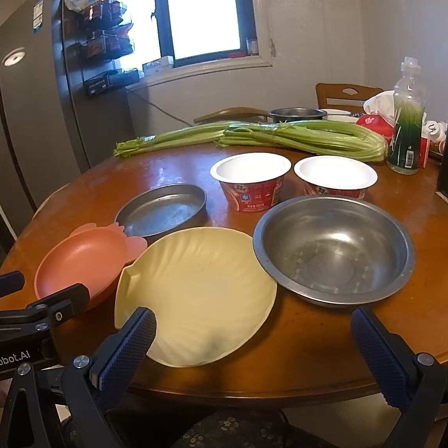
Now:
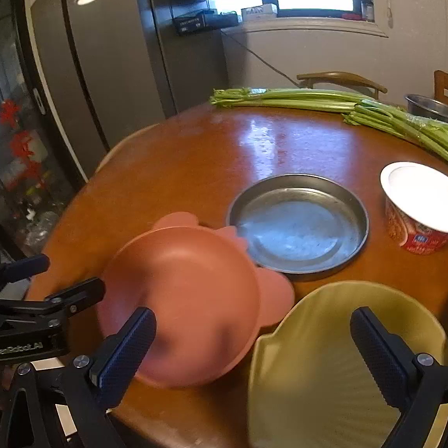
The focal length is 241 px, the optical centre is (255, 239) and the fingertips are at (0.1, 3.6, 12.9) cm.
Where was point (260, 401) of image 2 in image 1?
[125, 307]
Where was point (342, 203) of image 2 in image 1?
[193, 196]
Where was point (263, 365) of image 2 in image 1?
[129, 288]
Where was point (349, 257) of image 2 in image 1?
[187, 219]
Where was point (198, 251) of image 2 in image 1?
[94, 243]
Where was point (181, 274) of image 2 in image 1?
[84, 259]
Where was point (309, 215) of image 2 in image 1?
[171, 210]
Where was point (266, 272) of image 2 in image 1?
[131, 237]
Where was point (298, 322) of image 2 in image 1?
[152, 259]
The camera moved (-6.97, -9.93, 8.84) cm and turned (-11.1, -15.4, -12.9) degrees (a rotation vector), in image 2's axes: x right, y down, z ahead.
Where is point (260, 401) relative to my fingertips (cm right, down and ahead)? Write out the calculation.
In image 1: (125, 307)
Lens distortion: too large to triangulate
Depth by eye ≈ 12.3 cm
Right of the camera ≈ 0.3 cm
Down from the camera ≈ 9.9 cm
From the fingertips = (right, down, depth) - fingertips = (0.3, 9.9, 12.3) - (0.1, 3.6, 12.9) = (0.2, 6.3, -0.6) cm
Between the fingers? no
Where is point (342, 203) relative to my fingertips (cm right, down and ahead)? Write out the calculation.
In image 1: (193, 196)
Lens distortion: too large to triangulate
Depth by eye ≈ 25.3 cm
Right of the camera ≈ 9.7 cm
Down from the camera ≈ -4.0 cm
From the fingertips = (right, down, depth) - fingertips = (9.7, -4.0, 25.3) - (0.1, 3.6, 12.9) = (9.6, -7.6, 12.4) cm
Between the fingers? no
